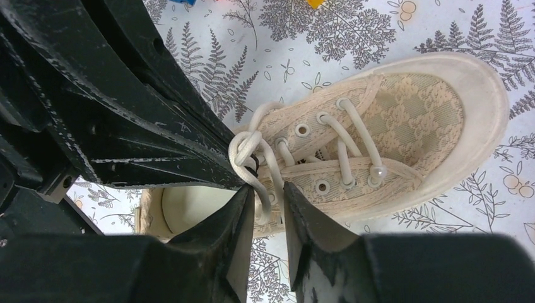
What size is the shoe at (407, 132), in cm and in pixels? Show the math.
Real size ≈ 14.9 cm
Opposite edges: (251, 184), (507, 100)
Apparent size = √((507 − 251)² + (184 − 100)²) = 269 px
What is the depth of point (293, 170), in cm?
16.3
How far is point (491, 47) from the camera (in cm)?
19.7
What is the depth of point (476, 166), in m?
0.156
